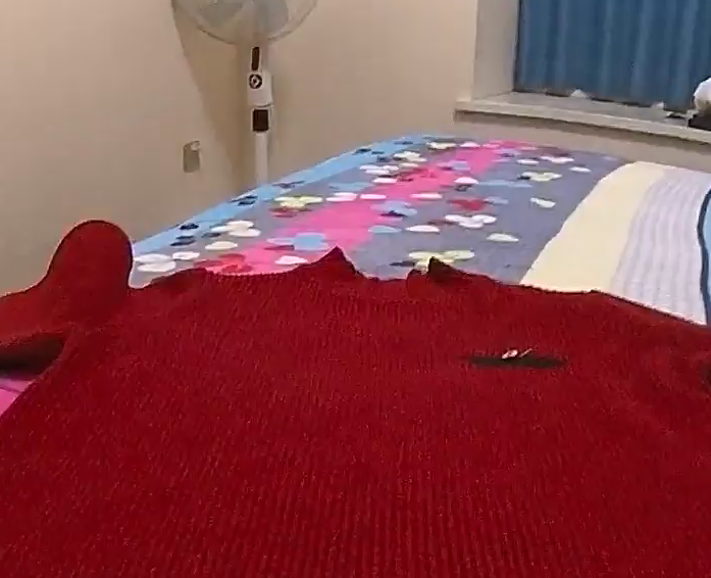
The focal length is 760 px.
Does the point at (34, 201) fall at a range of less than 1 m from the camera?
No

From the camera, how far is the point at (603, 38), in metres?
2.63

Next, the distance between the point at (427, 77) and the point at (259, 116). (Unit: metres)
0.52

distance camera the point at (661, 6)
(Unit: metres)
2.51

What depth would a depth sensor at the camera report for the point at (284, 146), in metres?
2.48

